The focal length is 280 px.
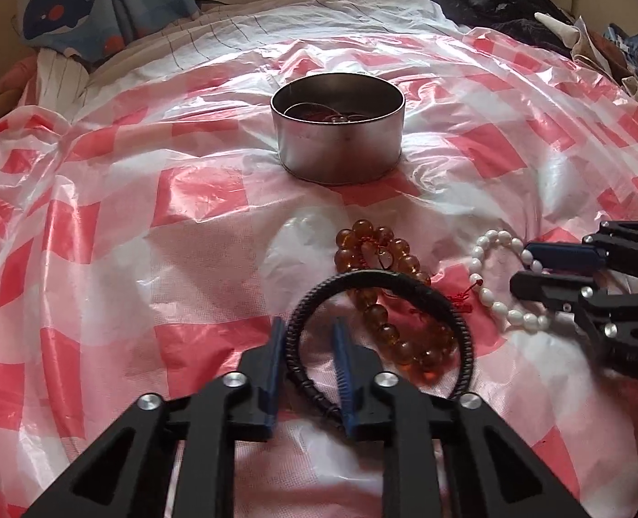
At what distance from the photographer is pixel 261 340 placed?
12.0 cm

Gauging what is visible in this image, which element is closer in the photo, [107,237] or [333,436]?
[333,436]

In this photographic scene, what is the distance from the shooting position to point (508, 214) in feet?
0.533

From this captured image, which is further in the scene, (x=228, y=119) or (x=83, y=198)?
(x=228, y=119)

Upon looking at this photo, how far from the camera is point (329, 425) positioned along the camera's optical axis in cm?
9.7

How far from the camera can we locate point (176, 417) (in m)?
0.061

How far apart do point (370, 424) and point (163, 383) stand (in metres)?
0.096

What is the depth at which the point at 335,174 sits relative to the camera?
0.597 ft

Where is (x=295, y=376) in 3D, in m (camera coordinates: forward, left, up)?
(0.103, 0.009, -0.046)

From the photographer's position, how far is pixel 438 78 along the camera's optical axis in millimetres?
261

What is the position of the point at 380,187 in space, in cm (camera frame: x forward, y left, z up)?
(18.0, -4.1, 4.7)

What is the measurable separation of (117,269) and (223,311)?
6.9cm

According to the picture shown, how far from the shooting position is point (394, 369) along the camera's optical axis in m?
0.115

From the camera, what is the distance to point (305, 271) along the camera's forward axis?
0.140 meters

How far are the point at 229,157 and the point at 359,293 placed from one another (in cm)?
13.9

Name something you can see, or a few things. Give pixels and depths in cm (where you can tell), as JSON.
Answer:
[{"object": "black braided bracelet", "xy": [380, 280]}, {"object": "amber bead bracelet", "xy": [380, 250]}, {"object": "round metal tin", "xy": [338, 127], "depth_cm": 15.5}, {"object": "red-and-white checked plastic sheet", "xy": [124, 241], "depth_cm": 13.5}]

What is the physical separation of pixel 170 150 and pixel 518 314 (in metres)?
0.263

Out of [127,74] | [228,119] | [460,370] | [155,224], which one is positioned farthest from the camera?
[127,74]
